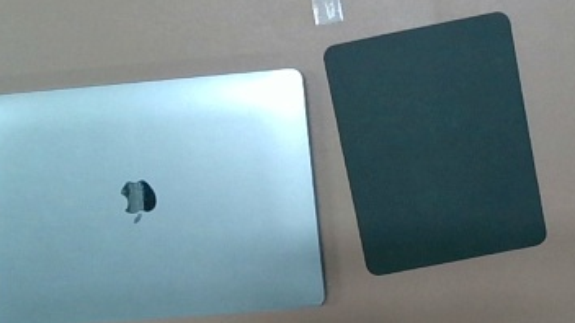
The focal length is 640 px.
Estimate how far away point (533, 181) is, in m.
0.559
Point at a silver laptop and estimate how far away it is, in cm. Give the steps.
Pixel: (136, 201)
Edges: (131, 83), (152, 317)
Span in pixels = √((152 − 131)² + (317 − 83)²) = 235 px
True span ≈ 20.8 cm
Distance from the camera = focal length × true span ÷ span in pixels = 640 × 20.8 ÷ 235 = 56.6 cm
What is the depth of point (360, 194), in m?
0.562
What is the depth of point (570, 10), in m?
0.542
